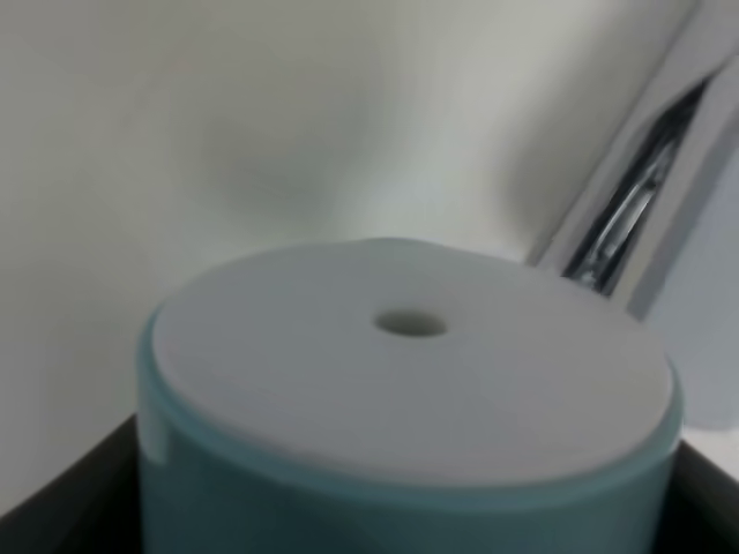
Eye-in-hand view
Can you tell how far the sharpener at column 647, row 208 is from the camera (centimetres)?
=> 23.4 centimetres
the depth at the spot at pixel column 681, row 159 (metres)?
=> 0.230 metres
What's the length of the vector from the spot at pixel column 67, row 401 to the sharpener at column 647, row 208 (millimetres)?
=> 201 millimetres
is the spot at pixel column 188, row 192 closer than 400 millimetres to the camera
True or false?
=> true
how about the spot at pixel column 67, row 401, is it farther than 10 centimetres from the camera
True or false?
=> true
